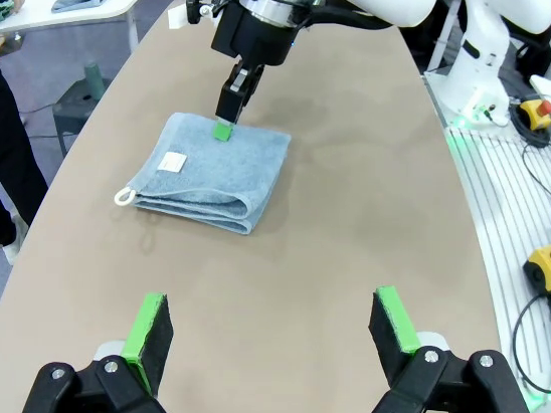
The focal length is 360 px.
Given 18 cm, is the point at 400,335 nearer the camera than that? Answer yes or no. yes
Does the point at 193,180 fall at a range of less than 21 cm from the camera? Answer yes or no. no
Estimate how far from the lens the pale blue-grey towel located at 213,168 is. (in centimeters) 47.8 cm
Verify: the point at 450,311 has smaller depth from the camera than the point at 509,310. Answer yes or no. yes
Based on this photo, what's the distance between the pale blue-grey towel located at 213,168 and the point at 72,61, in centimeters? 240.5 cm
